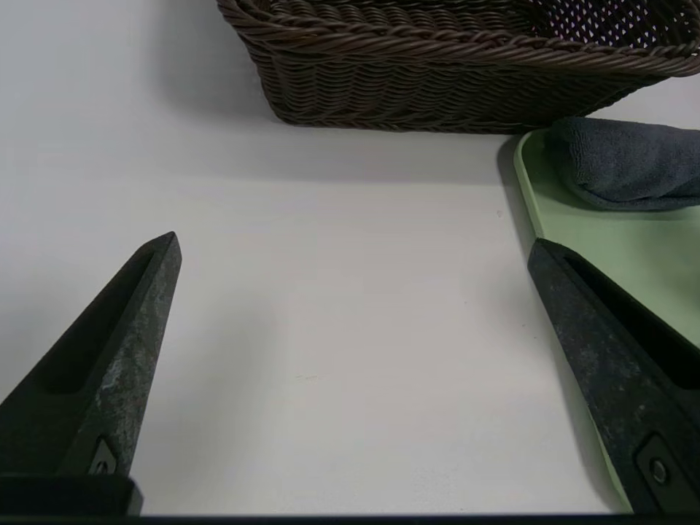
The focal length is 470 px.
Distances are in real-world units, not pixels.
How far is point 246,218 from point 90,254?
3.63 inches

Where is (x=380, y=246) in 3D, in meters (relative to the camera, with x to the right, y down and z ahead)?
(0.018, -0.010, 0.298)

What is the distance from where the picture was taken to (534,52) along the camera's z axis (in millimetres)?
259

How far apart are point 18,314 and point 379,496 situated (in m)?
0.21

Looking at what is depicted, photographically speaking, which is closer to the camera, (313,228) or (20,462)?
(20,462)

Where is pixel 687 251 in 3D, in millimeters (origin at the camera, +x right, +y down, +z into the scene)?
(233, -8, 339)

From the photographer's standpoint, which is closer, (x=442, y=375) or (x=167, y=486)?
(x=167, y=486)

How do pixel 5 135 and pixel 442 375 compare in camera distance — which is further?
pixel 5 135

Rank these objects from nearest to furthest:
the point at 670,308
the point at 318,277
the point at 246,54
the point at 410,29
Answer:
the point at 410,29
the point at 318,277
the point at 670,308
the point at 246,54

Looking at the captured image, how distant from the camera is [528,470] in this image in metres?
0.25

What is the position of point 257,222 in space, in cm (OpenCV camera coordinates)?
(-5.8, -2.5, 29.0)

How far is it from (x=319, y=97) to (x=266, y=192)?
70mm

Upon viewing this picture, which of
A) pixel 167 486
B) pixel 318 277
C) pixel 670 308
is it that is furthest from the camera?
pixel 670 308

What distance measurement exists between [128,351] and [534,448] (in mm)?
232

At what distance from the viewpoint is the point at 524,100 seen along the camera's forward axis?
1.050 feet

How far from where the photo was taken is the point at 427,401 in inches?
10.00

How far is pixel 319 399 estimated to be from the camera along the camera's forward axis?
0.24 meters

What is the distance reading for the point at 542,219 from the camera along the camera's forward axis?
330mm

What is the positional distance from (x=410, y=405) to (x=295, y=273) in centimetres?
9.8

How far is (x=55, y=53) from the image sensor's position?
33.2 centimetres

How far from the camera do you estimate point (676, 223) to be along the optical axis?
35.1cm

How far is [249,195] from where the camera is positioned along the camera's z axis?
300 mm

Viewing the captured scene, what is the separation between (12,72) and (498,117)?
34.8cm
